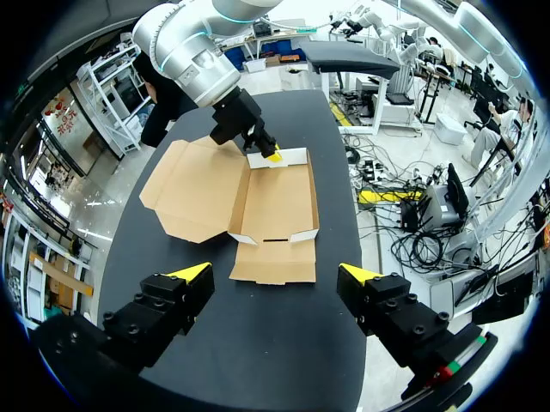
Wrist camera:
1. Is the box at column 275, row 202 in excess of 7 inches from the lens?
(A) No (B) Yes
B
2. Is point column 244, row 281 in excess of 20 inches from the lens?
(A) Yes (B) No
B
3. Is point column 236, row 47 in excess of 240 inches from the lens?
(A) No (B) Yes
A
4. Is point column 297, row 342 in excess of 5 inches from the lens?
(A) Yes (B) No
A
5. Is point column 246, row 172 in excess of 36 inches from the lens?
(A) No (B) Yes
A
6. Is point column 349, row 104 in excess of 100 inches from the lens?
(A) No (B) Yes
A
7. Quick one: depth of point column 131, row 154?
(A) 286 inches (B) 91 inches (C) 196 inches (D) 134 inches
B
